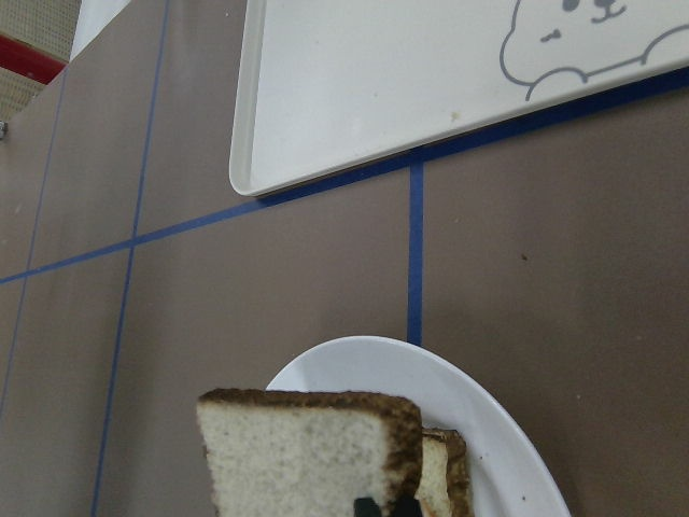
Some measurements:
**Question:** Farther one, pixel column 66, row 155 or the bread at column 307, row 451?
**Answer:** pixel column 66, row 155

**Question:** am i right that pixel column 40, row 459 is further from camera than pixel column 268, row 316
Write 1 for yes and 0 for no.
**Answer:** 1

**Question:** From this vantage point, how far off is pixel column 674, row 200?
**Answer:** 21.7 centimetres

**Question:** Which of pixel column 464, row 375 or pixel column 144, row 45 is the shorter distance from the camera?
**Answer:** pixel column 464, row 375

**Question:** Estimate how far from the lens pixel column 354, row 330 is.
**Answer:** 32.6 centimetres

